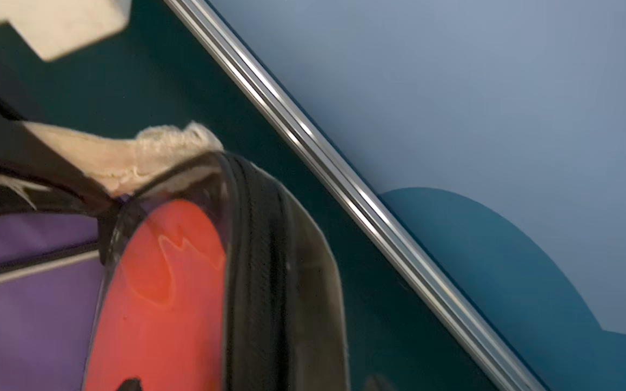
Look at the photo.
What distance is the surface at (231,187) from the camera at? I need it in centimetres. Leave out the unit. 11.4
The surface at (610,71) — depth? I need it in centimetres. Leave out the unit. 35.3
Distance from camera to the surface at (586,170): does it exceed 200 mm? yes
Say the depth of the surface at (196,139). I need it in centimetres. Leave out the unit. 15.3
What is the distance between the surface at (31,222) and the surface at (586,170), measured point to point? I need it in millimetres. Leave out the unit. 472
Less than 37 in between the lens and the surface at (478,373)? yes
